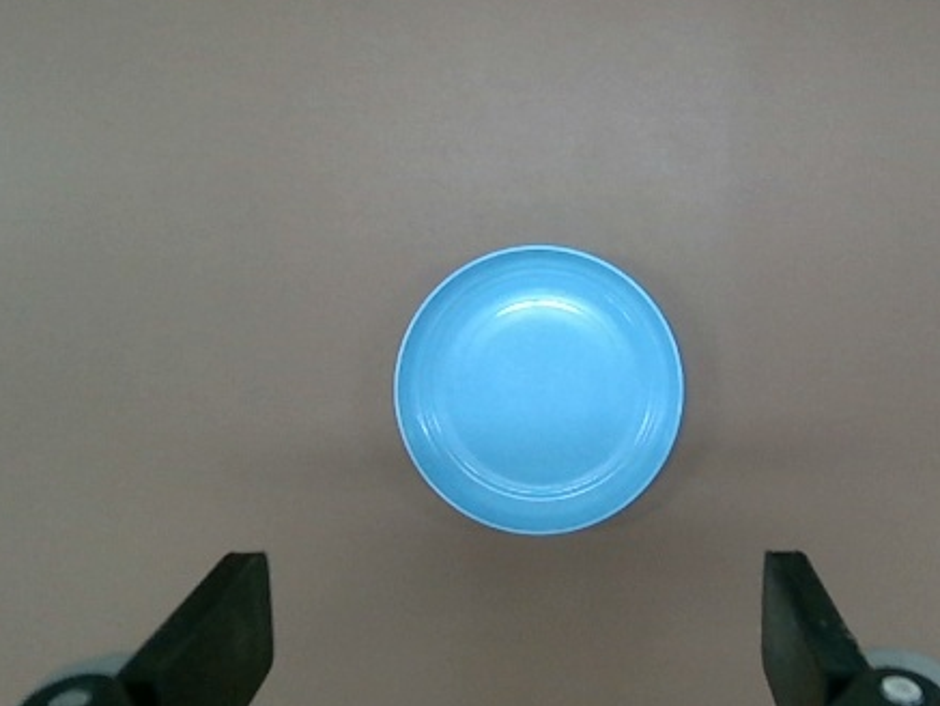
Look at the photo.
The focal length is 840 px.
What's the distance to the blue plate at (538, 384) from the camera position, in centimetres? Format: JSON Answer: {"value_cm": 58.7}
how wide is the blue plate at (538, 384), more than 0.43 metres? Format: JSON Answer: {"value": false}
